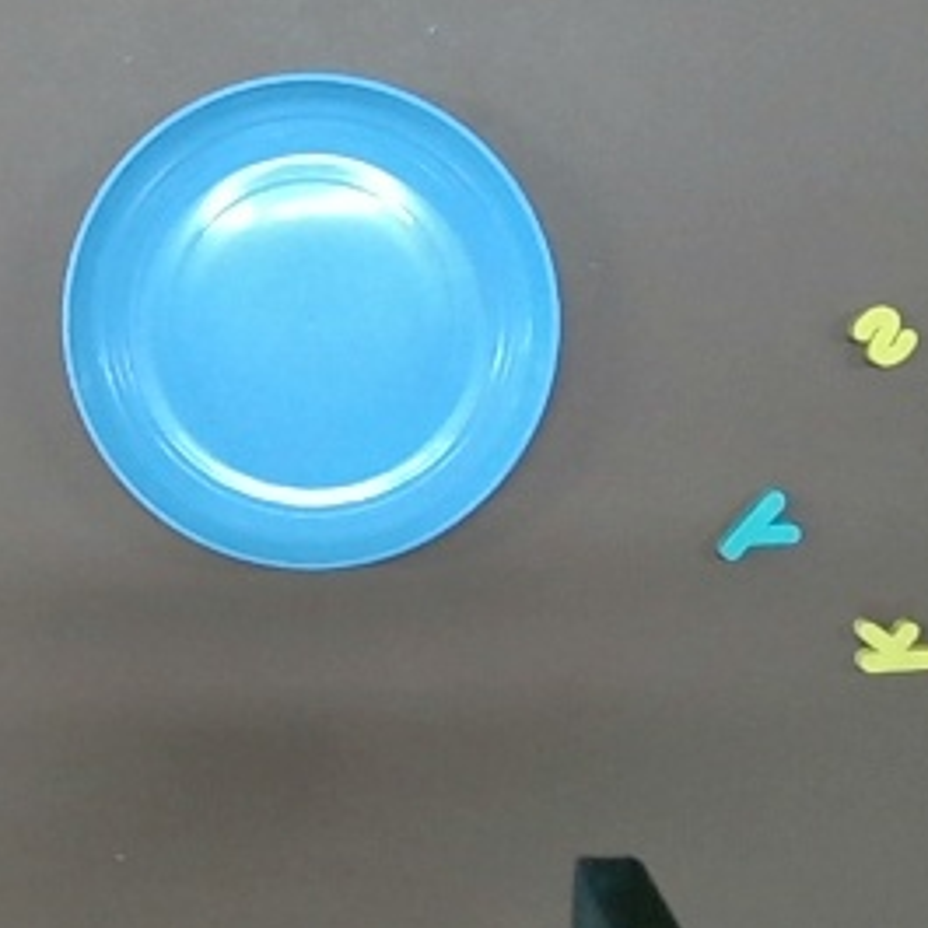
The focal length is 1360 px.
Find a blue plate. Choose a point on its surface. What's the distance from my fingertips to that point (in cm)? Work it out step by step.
Where the fingertips would meet: at (178, 888), depth: about 16.4 cm
Blue plate: at (309, 274), depth: about 55.7 cm
Forward = object depth - fingertip depth = 55.7 - 16.4 = 39.3 cm
Right of the fingertips: about 2.9 cm
Down from the fingertips: about -10.3 cm
Distance = sqrt(forward^2 + right^2 + down^2) = sqrt(39.3^2 + 2.9^2 + (-10.3)^2) = 40.7 cm
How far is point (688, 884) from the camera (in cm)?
57.4
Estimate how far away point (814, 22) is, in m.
0.546
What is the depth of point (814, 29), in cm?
54.6
